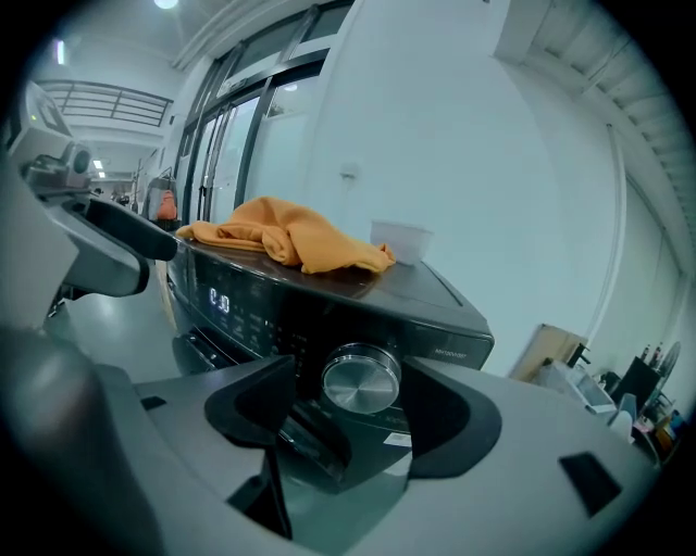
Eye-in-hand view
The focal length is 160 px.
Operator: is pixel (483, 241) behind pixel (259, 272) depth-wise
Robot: yes
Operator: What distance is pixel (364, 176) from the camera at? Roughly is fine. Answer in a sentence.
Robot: It's about 32 in away.
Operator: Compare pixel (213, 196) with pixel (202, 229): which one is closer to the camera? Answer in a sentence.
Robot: Pixel (202, 229) is the nearer one.
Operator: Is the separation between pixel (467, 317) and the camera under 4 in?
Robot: no
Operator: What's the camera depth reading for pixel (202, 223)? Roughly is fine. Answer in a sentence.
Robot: The depth is 9 in.
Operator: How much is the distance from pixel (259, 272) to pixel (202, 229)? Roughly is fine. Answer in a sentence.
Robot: It comes to 7 in.
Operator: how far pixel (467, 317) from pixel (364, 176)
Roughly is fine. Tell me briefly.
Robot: 36 in
